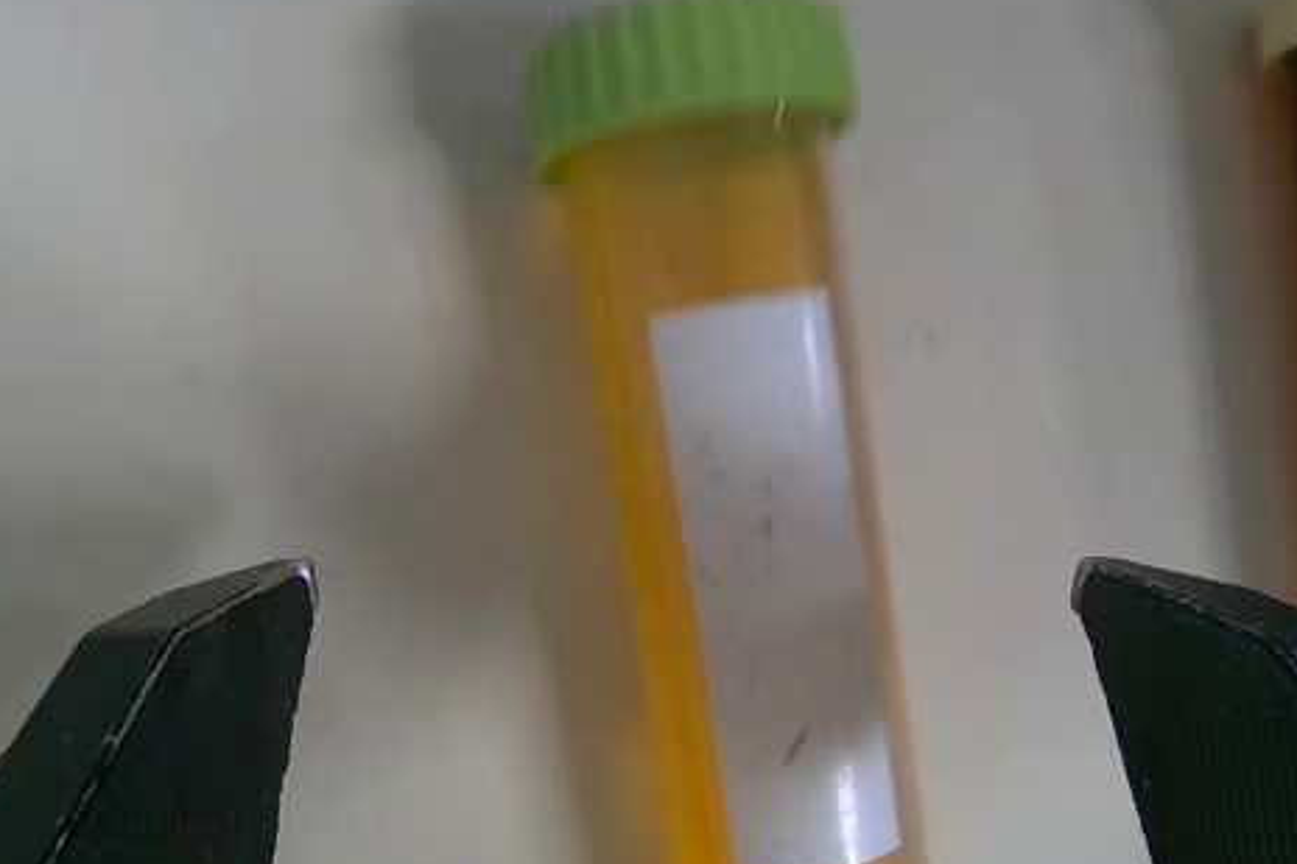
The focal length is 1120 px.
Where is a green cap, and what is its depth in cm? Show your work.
Location: (725, 43)
Opposite edges: (526, 96), (845, 40)
Size in pixels = √((845 - 526)² + (96 - 40)²) = 324 px
Actual size ≈ 3.2 cm
Depth = focal length · actual size / size in pixels = 1120 · 3.2 / 324 = 11.1 cm
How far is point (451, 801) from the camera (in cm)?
12.5
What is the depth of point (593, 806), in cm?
12.9
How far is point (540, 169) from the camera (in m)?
0.109
